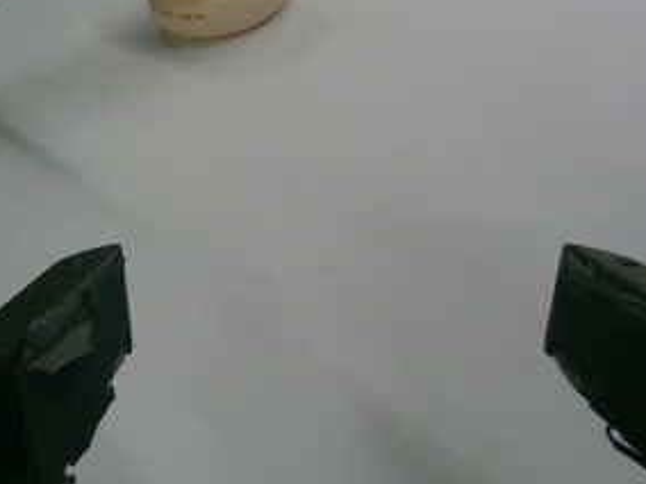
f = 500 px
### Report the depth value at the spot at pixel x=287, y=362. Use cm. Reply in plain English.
The spot at pixel x=287, y=362 appears at a camera distance of 16.9 cm.

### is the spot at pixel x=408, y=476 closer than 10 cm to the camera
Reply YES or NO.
NO

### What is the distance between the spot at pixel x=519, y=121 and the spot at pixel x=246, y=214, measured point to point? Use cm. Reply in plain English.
A string stretched from the spot at pixel x=519, y=121 to the spot at pixel x=246, y=214 would measure 13.5 cm.

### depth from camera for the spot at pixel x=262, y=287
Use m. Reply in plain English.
The z-distance from the camera to the spot at pixel x=262, y=287 is 0.191 m.

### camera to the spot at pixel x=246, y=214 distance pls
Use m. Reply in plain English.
The spot at pixel x=246, y=214 is at a depth of 0.219 m.

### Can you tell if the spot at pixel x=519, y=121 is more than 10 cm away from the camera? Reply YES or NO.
YES

